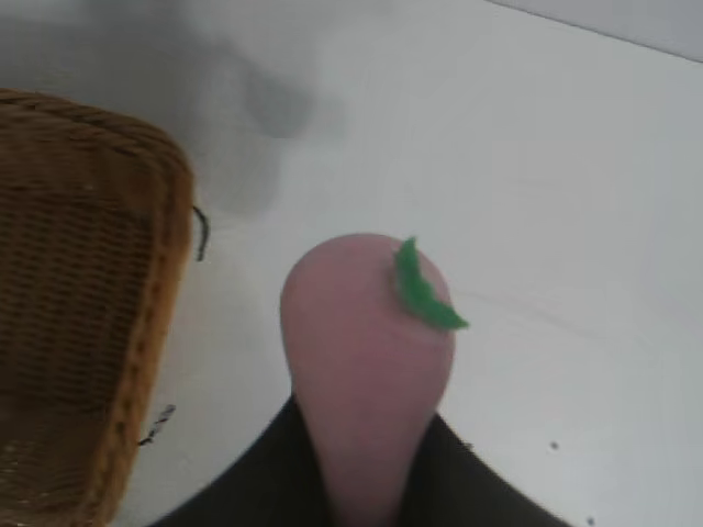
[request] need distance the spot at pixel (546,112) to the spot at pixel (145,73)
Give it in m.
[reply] That's roughly 0.235 metres.
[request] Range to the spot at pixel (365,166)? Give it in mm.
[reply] 329 millimetres or so.
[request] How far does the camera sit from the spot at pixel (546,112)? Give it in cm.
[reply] Roughly 33.6 centimetres.
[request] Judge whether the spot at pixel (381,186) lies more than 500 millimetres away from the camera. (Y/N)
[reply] N
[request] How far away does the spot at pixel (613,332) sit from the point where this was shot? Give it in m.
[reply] It's about 0.323 metres away.
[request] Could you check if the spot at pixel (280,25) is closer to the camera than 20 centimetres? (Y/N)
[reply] N
